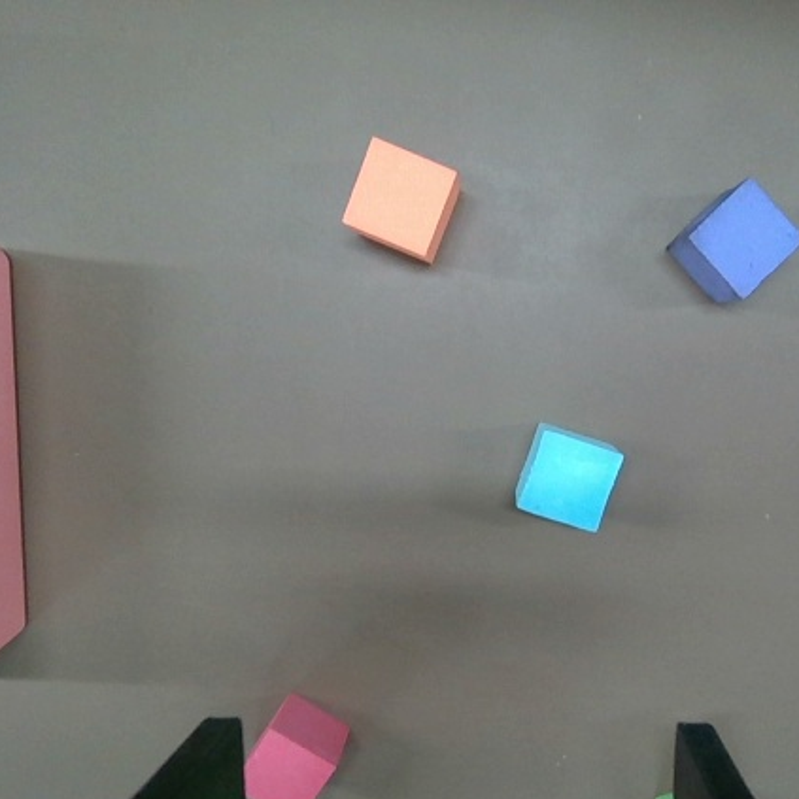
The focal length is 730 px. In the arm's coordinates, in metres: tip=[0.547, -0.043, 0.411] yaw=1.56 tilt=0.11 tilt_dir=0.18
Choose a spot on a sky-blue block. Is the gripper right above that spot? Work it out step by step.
Sky-blue block: pixel (567, 480)
Spot straight below the gripper: (484, 438)
Offset right in the image ≈ 0.059 m
Offset up in the image ≈ -0.021 m
Image right, in the arm's axes = (cos(yaw), sin(yaw)) = (cos(1.56), sin(1.56)) = (0.011, 1.000)
Image up, in the arm's axes = (-sin(yaw), cos(yaw)) = (-1.000, 0.011)
Move = offset right * image right + offset up * image up = 0.059 * (0.011, 1.000) + (-0.021) * (-1.000, 0.011) = (0.022, 0.059) m
Goal = tip + move = (0.547, -0.043) + (0.022, 0.059) = (0.569, 0.016) m
Distance to move = sqrt(0.022^2 + 0.059^2) = 0.063 m
Lined up (within 0.02 m)? 0.063 >= 0.02, so no
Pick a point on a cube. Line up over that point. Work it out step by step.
Cube: pixel (299, 750)
Spot straight below the gripper: (484, 438)
Offset right in the image ≈ -0.146 m
Offset up in the image ≈ -0.227 m
Image right, in the arm's axes = (cos(yaw), sin(yaw)) = (cos(1.56), sin(1.56)) = (0.011, 1.000)
Image up, in the arm's axes = (-sin(yaw), cos(yaw)) = (-1.000, 0.011)
Move = offset right * image right + offset up * image up = -0.146 * (0.011, 1.000) + (-0.227) * (-1.000, 0.011) = (0.225, -0.148) m
Goal = tip + move = (0.547, -0.043) + (0.225, -0.148) = (0.772, -0.191) m
Distance to move = sqrt(0.225^2 + (-0.148)^2) = 0.269 m
Lined up before moving (within 0.02 m)? 0.269 >= 0.02, so no
